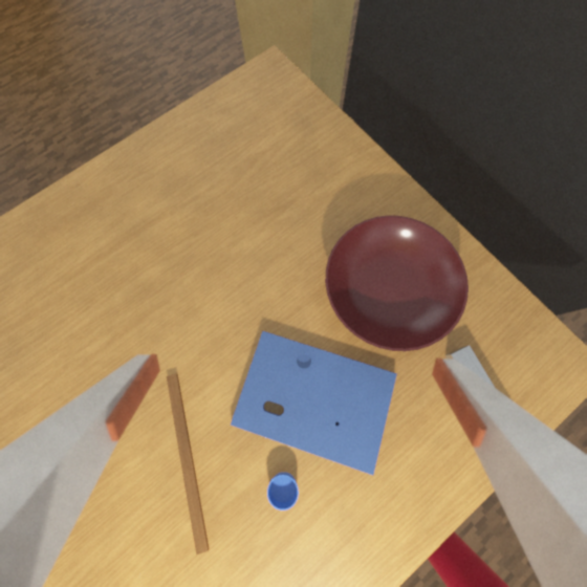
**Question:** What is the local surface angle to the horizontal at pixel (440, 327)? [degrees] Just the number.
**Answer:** 54

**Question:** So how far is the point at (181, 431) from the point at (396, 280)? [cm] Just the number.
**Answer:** 32

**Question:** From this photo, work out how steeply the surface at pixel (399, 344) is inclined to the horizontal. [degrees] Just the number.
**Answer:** 52

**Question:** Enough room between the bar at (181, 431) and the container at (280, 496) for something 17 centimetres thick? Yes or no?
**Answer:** No

